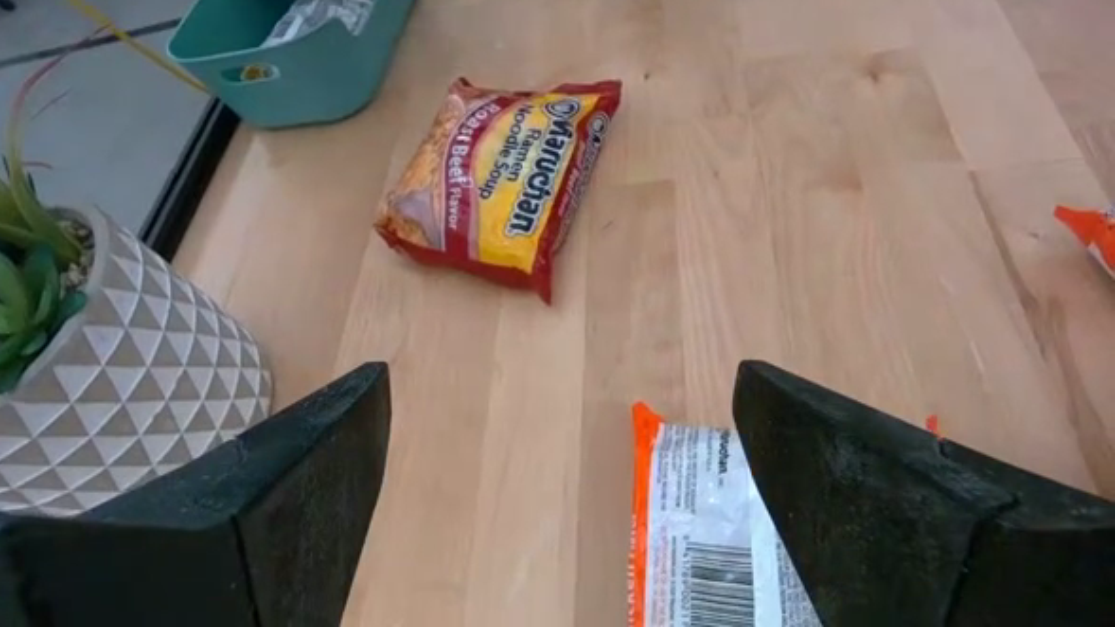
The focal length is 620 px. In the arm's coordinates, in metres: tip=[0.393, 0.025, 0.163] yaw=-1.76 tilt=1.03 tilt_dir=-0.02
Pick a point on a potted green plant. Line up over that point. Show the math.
Potted green plant: at (86, 374)
Spot straight below the gripper: (649, 578)
Error right in the picture ≈ -0.197 m
Error up in the picture ≈ 0.065 m
Picture right, in the arm's axes = (cos(yaw), sin(yaw)) = (cos(-1.76), sin(-1.76)) = (-0.188, -0.982)
Picture up, in the arm's axes = (-sin(yaw), cos(yaw)) = (0.982, -0.188)
Move = error right * picture right + error up * picture up = -0.197 * (-0.188, -0.982) + 0.065 * (0.982, -0.188) = (0.101, 0.181) m
Goal = tip + move = (0.393, 0.025) + (0.101, 0.181) = (0.494, 0.206) m
Distance to move = sqrt(0.101^2 + 0.181^2) = 0.207 m
Lined up before the move (within 0.02 m)? 0.207 >= 0.02, so no
